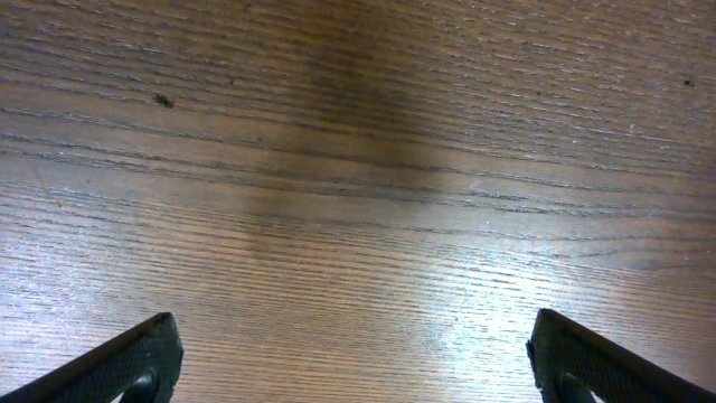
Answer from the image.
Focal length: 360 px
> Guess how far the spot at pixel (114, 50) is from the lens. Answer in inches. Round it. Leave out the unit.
4
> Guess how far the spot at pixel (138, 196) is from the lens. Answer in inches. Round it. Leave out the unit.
4
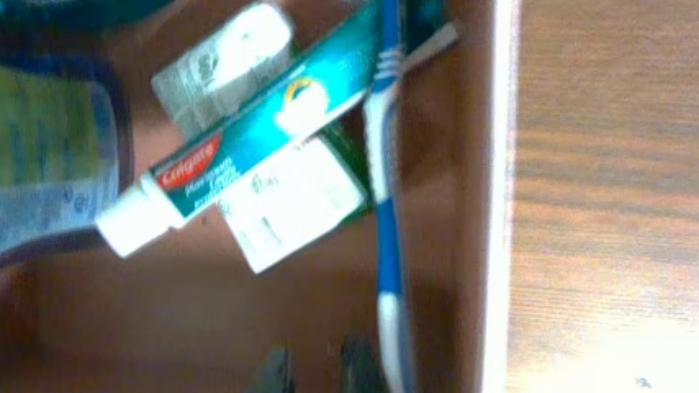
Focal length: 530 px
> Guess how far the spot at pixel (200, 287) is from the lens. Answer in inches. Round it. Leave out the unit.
9
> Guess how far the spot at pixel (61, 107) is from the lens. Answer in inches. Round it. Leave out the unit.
7
